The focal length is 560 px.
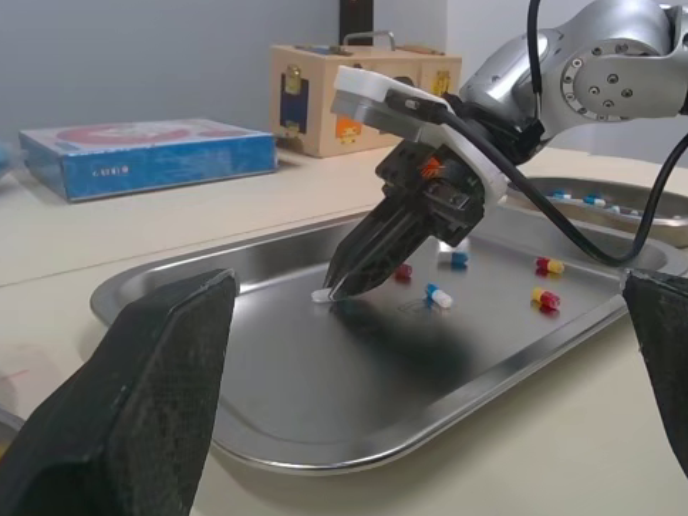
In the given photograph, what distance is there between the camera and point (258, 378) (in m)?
0.253

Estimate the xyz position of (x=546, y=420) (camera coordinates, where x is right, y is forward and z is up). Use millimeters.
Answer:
(80, 217, -64)

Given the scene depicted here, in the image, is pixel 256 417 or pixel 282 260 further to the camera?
pixel 282 260

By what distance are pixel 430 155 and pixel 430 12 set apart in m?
0.749

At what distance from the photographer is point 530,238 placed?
0.396 meters

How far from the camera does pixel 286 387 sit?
0.247 m

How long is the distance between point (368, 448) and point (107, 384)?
0.120m

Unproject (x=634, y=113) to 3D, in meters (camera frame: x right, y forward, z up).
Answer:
(0.161, 0.294, 0.080)

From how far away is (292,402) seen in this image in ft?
0.770

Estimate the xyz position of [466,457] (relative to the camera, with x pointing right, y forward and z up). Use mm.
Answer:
(44, 199, -71)

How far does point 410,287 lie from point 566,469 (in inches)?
6.56

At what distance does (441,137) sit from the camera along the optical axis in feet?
0.901

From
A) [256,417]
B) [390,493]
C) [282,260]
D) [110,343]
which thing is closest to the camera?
[110,343]

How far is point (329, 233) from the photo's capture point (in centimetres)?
38.3

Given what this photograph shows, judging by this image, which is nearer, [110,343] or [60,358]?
[110,343]

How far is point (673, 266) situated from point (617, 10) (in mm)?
144

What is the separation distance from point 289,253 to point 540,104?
0.178 meters

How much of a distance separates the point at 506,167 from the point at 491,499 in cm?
15.5

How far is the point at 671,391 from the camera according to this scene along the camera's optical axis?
0.084 metres

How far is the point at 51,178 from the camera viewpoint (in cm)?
56.5

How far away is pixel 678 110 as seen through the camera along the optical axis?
28.8 cm

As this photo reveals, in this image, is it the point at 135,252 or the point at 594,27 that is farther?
the point at 135,252

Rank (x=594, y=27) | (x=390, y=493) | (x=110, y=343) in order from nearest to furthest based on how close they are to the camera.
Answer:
(x=110, y=343)
(x=390, y=493)
(x=594, y=27)
